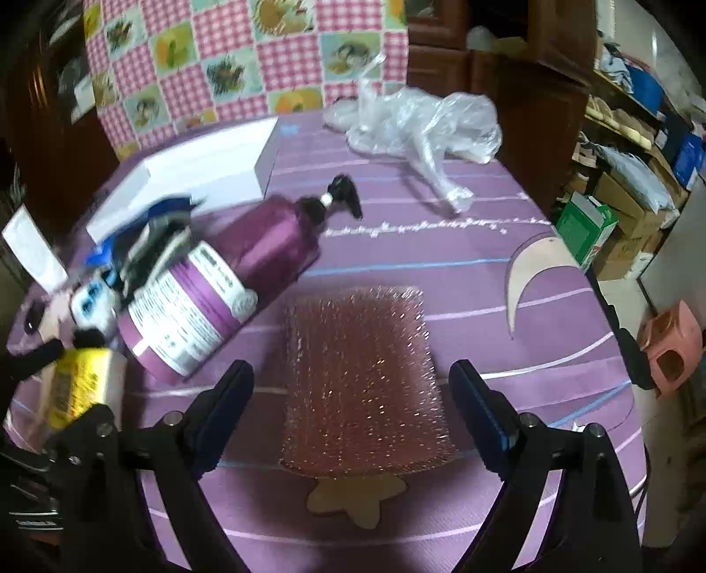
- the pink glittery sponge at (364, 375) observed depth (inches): 5.1
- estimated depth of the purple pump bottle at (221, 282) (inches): 5.2
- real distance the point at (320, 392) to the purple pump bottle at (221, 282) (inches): 3.0
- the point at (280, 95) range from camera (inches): 17.9
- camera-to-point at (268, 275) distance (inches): 6.1
